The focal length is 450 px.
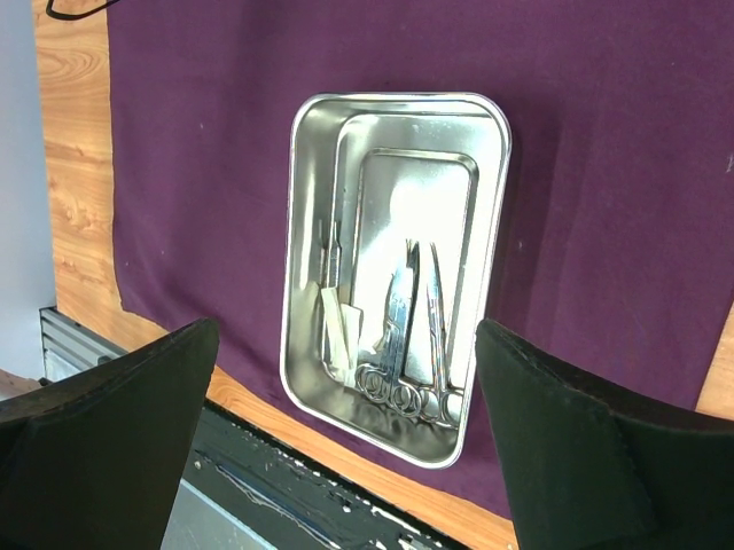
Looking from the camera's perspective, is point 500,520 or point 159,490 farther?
point 500,520

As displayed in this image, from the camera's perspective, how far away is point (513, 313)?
29.3 cm

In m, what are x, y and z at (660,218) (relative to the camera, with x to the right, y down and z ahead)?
(0.161, -0.029, 0.240)

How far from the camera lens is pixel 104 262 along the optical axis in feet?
1.976

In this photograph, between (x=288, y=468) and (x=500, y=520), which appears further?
(x=288, y=468)

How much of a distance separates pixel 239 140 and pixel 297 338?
0.634ft

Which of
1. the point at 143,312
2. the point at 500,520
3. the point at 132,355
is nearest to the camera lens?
the point at 132,355

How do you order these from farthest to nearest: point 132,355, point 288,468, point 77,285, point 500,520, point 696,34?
1. point 77,285
2. point 288,468
3. point 500,520
4. point 696,34
5. point 132,355

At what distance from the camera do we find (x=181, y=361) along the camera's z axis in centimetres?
12.2

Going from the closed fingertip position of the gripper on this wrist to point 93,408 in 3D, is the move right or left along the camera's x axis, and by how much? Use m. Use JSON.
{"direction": "left", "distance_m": 0.044}

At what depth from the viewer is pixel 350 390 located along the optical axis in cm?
37.8

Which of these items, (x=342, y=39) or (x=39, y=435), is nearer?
(x=39, y=435)

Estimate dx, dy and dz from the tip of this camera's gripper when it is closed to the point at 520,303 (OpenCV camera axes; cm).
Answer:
(10.8, 0.1, 14.1)

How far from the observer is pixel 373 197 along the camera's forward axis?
341 mm

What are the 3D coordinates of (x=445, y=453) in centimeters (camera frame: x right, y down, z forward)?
(5.5, 12.2, 30.0)

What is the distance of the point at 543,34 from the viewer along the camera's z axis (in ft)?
0.850

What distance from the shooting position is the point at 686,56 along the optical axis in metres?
0.224

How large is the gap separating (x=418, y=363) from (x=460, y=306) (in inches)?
2.31

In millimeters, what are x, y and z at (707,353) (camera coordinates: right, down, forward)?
(185, 44, 237)

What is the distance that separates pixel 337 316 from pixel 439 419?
0.375 feet

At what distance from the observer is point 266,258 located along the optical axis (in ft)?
1.368

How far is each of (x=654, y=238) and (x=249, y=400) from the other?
15.44 inches

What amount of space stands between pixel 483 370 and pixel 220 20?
408 millimetres

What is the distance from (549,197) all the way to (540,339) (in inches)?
3.55

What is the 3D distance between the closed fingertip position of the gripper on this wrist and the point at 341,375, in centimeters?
24.4

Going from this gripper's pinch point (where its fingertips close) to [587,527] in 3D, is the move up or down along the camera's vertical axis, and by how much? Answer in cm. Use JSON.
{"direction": "down", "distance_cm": 2.5}

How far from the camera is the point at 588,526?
7.7cm
